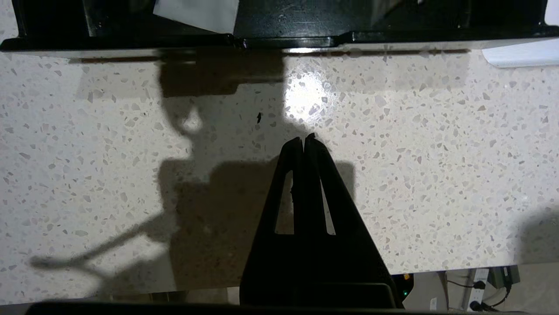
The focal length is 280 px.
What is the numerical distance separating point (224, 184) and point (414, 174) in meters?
0.116

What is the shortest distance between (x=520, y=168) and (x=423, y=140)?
6.7 cm

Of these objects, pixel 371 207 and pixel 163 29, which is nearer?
pixel 163 29

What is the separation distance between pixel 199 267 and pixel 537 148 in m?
0.225

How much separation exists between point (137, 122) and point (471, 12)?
0.193 meters

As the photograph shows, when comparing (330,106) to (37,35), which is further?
(330,106)

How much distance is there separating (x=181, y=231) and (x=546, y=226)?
239mm

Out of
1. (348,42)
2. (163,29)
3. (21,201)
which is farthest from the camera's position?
(21,201)

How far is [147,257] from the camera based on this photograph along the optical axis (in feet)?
0.578

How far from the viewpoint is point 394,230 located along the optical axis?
0.180 metres

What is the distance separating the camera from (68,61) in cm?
15.0

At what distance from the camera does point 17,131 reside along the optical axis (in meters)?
0.156

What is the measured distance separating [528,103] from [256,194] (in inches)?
6.80

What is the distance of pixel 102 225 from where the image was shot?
170 millimetres

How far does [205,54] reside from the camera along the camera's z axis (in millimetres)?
145

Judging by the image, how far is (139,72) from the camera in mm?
153

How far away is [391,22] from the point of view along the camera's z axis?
0.153 metres

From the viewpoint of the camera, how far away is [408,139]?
0.168 metres

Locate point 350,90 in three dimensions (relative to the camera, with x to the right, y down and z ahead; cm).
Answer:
(4.1, -4.0, 16.1)

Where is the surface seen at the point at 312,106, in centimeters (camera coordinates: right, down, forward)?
(1.9, -3.2, 16.2)

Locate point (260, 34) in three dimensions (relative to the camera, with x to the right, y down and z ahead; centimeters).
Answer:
(-1.0, -6.8, 15.1)

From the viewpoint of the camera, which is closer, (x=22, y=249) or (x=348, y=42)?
(x=348, y=42)

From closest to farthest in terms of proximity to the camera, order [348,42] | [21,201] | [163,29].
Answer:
[348,42], [163,29], [21,201]
